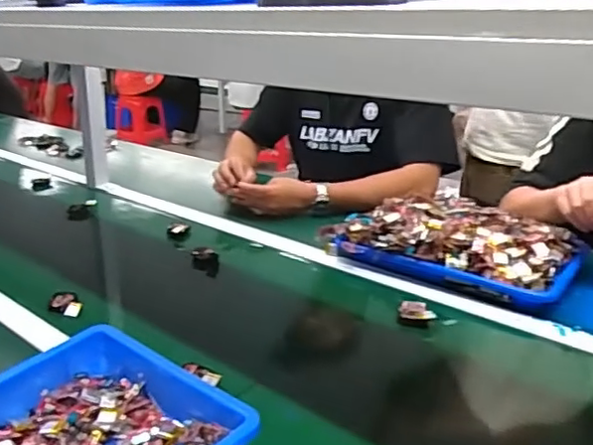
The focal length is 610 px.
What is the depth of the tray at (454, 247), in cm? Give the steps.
Endpoints: (323, 228), (562, 299)
Actual size ≈ 37.7 cm
Apparent size = √((562 - 323)² + (299 - 228)²) = 249 px
Distance = focal length × actual size / apparent size = 610 × 37.7 / 249 = 92.4 cm
